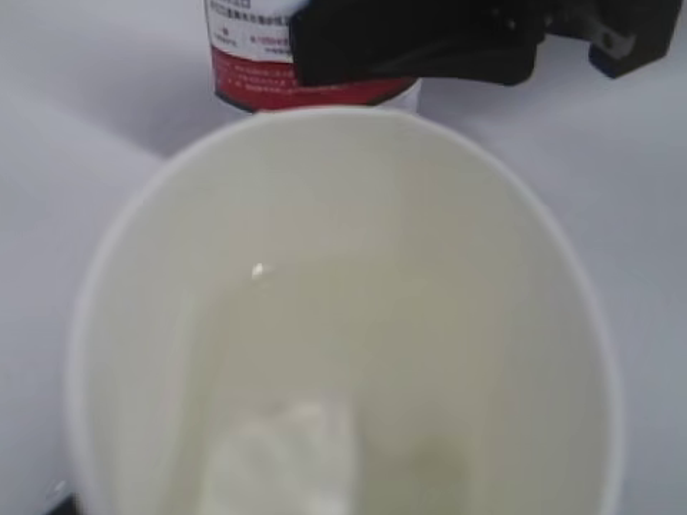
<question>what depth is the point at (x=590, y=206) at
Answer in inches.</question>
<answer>9.4</answer>
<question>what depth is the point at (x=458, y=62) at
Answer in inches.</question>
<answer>8.2</answer>
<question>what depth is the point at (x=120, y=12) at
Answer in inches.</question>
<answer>13.9</answer>
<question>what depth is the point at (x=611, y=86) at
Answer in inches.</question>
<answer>11.9</answer>
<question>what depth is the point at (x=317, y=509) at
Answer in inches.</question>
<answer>6.0</answer>
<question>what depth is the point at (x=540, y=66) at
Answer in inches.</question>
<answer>12.4</answer>
